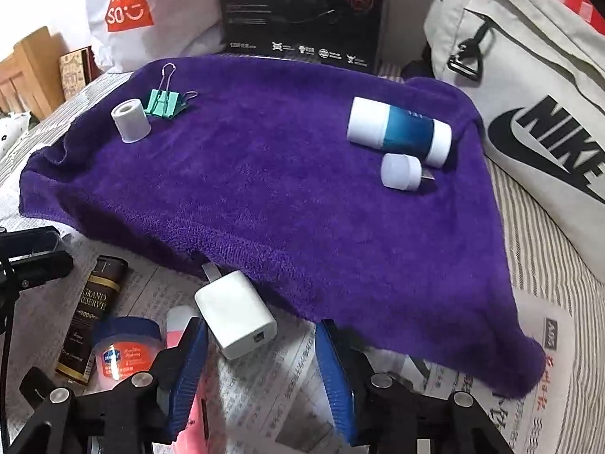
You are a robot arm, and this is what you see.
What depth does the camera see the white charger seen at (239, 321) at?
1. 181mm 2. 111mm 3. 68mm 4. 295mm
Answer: 2. 111mm
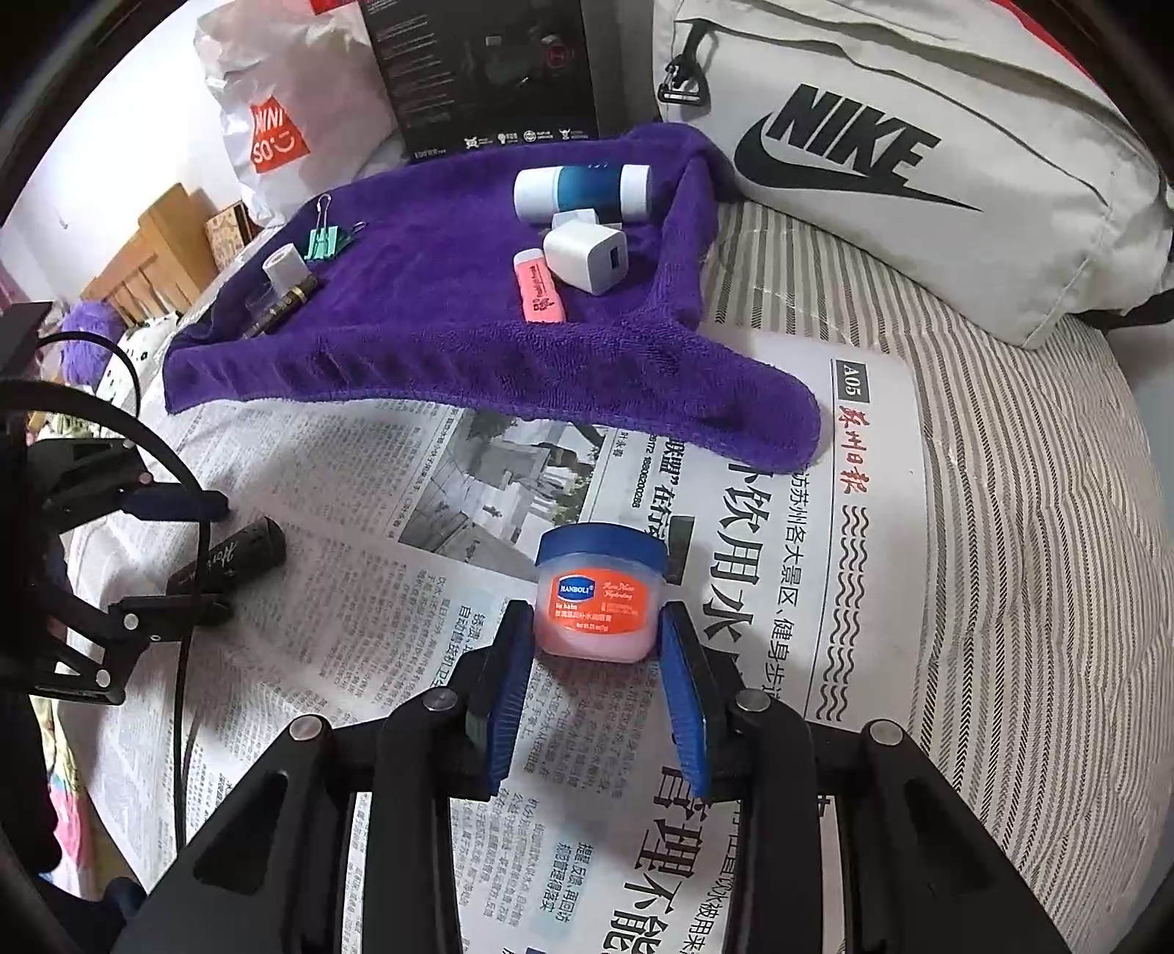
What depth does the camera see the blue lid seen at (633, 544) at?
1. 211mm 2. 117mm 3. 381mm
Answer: 2. 117mm
